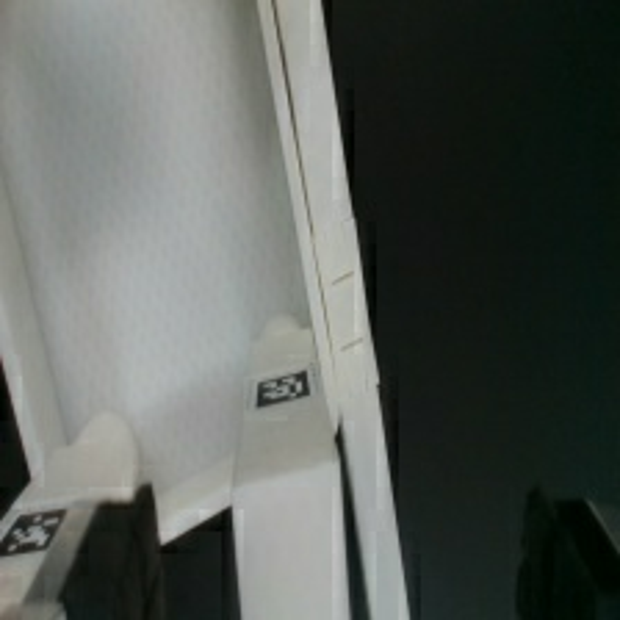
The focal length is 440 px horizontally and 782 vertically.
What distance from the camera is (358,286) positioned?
0.220 m

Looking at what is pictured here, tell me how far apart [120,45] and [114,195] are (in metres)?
0.043

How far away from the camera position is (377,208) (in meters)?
0.246

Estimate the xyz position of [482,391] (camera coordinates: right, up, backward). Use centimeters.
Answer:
(10.1, -2.9, -26.2)

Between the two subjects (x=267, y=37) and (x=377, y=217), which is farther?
(x=377, y=217)

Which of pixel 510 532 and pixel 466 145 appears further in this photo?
pixel 510 532

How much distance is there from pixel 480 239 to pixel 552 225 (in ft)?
0.141

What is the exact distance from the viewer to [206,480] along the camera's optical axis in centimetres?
24.1

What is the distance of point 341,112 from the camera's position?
239 millimetres

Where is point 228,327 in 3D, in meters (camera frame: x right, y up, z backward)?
(-0.048, -0.007, -0.244)

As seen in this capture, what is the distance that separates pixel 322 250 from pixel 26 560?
0.465ft

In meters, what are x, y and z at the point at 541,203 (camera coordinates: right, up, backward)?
(0.131, 0.033, -0.254)

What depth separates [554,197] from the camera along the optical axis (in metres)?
0.254

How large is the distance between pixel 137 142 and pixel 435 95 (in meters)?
0.162

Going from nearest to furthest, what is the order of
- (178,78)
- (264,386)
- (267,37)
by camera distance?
(264,386), (267,37), (178,78)

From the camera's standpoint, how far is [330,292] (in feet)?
0.720

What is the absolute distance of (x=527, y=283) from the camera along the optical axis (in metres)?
0.258

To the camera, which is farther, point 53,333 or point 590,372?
point 590,372

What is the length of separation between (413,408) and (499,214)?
8.0cm

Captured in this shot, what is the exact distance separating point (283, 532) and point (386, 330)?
0.136 meters

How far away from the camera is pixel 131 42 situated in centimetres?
22.5

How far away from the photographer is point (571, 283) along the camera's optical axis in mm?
260

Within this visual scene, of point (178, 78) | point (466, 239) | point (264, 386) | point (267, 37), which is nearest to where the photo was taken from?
point (264, 386)
